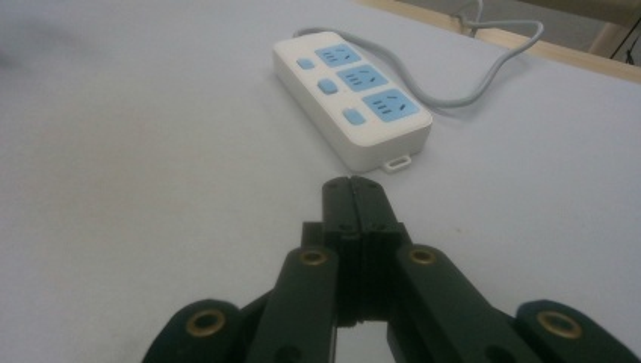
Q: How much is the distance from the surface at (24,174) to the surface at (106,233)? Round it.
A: 0.09 metres
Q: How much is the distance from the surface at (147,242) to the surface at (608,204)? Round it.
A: 0.32 metres
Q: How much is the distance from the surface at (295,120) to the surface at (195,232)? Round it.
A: 0.13 metres
